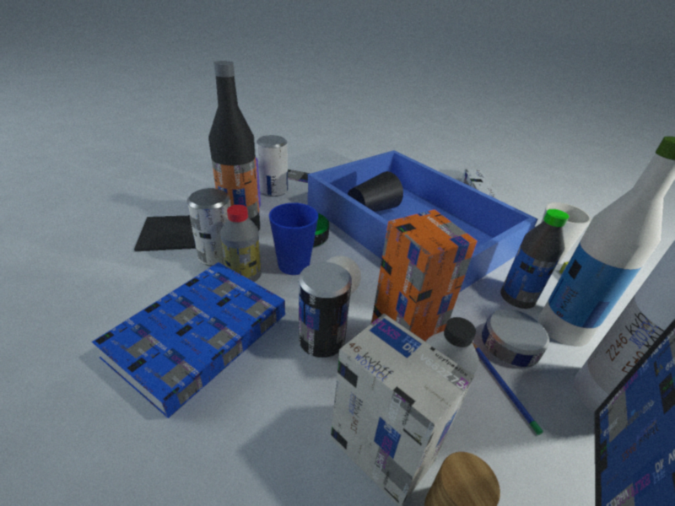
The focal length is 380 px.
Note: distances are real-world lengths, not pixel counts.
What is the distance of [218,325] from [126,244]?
30.6 centimetres

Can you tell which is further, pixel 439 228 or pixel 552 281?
pixel 552 281

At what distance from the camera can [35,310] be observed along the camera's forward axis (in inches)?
21.94

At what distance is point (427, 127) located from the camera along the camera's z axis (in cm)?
132.5

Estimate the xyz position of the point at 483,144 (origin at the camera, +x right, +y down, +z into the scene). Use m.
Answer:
(0.469, -0.349, 1.227)

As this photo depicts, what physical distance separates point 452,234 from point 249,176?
39.6 centimetres

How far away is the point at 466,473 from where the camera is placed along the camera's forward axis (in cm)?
34.4

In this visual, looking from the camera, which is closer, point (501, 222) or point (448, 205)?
point (501, 222)

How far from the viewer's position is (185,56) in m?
1.998

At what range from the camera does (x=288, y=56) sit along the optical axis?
7.126ft

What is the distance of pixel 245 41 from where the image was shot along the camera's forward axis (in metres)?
2.452

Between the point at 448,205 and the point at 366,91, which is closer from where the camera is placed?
the point at 448,205

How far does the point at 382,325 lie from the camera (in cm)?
36.3

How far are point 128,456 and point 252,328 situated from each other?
0.633 feet

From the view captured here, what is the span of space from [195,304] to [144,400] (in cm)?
13.7

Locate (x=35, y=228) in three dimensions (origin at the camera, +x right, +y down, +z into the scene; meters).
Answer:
(-0.567, -0.045, 0.716)

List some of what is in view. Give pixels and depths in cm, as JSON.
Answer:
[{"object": "book", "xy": [189, 336], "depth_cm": 49.8}, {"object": "bottle", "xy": [535, 261], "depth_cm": 57.3}, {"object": "can", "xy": [208, 223], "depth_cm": 60.3}]

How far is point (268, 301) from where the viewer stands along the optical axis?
558 millimetres
